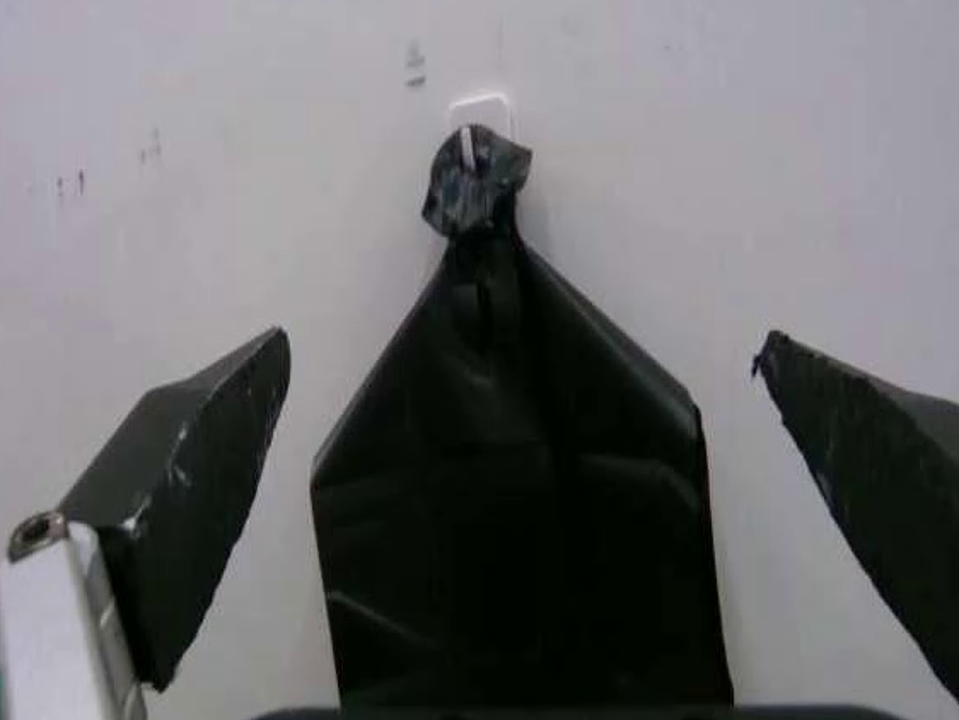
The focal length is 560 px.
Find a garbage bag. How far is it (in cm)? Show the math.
Location: (509, 490)
Endpoints: (323, 445), (693, 404)
Size in the image = √((693 - 323)² + (445 - 404)²) = 372 px
Real size ≈ 26.8 cm
Depth = focal length × real size / size in the image = 560 × 26.8 / 372 = 40.3 cm
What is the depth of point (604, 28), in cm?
40.1
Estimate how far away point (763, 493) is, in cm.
37.4
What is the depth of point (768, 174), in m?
0.368
